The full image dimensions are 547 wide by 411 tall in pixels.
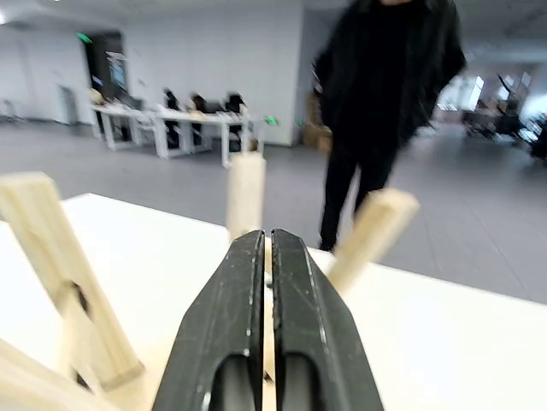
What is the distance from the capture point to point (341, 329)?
0.189 ft

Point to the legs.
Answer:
(43, 258)

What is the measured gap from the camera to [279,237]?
0.083m

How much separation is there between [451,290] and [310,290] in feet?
1.629

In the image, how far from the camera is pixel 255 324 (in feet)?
0.191

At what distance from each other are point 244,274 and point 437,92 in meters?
1.412

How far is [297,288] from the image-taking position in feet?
0.208

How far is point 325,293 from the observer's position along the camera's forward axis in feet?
0.209

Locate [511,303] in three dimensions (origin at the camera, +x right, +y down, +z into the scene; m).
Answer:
(0.395, 0.132, 0.422)

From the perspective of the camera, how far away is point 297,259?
7.2 cm

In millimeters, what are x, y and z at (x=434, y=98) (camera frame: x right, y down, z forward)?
(725, -547, 1146)

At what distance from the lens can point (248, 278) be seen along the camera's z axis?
0.068 meters

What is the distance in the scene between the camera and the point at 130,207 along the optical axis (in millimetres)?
692

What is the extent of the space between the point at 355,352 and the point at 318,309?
11mm
